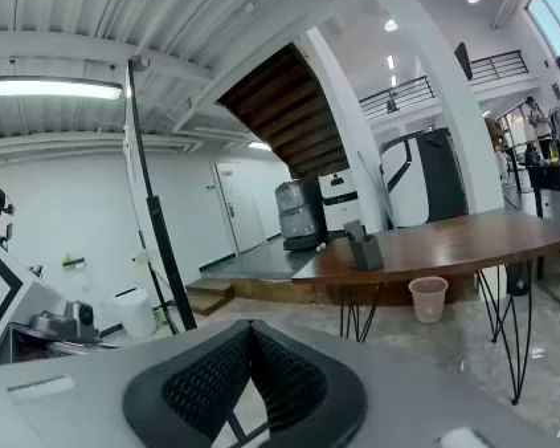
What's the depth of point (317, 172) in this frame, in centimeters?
352.3
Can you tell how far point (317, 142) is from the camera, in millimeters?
3100
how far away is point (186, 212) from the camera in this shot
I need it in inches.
122.0
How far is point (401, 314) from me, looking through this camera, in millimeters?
1358
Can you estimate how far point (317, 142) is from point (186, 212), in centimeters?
245.2
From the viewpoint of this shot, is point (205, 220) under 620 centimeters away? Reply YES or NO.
YES
